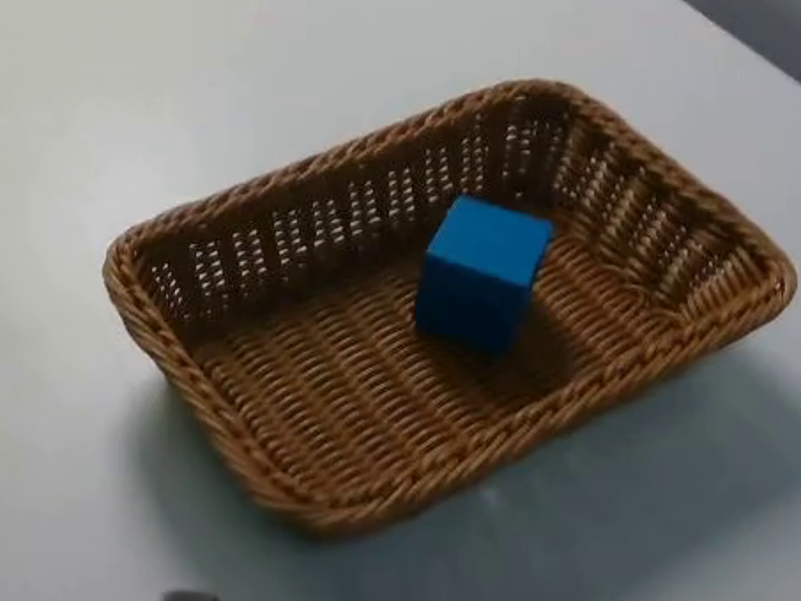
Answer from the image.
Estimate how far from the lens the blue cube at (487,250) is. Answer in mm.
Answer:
522 mm
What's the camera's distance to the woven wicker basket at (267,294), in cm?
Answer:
57.1 cm
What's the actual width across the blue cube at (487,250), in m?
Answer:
0.051 m
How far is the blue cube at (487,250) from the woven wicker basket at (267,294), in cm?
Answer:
11.7 cm
